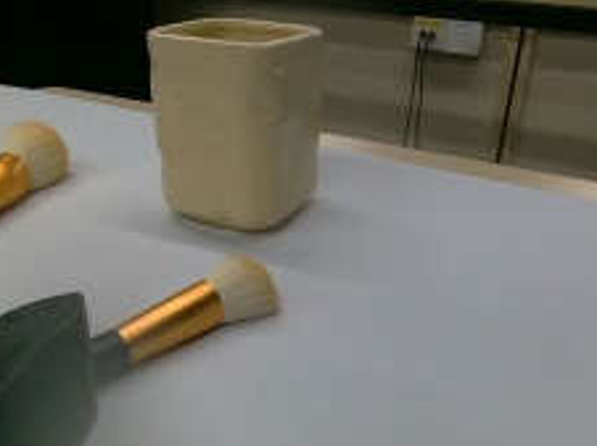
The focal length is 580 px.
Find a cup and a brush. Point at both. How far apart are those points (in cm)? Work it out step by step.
Cup: at (236, 67), depth ≈ 28.9 cm
Brush: at (25, 167), depth ≈ 37.2 cm
Offset across the image ≈ 15.3 cm
Depth offset = 37.2 − 28.9 = 8.3 cm
Straight-line distance = √(offset across the image² + depth offset²) = √(15.3² + 8.3²) = 17.4 cm
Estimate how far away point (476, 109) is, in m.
1.482
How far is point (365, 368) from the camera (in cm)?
24.0
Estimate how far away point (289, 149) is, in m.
0.329
